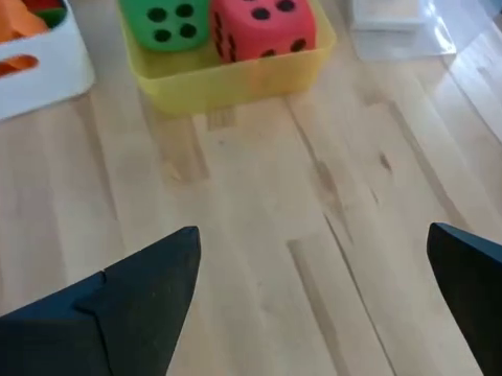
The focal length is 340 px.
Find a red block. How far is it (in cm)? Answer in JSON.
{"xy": [260, 27], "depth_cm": 29.2}
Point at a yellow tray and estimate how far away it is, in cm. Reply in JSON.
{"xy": [190, 84], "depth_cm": 30.6}
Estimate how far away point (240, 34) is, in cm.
29.5
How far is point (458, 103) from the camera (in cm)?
39.8
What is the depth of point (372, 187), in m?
0.34
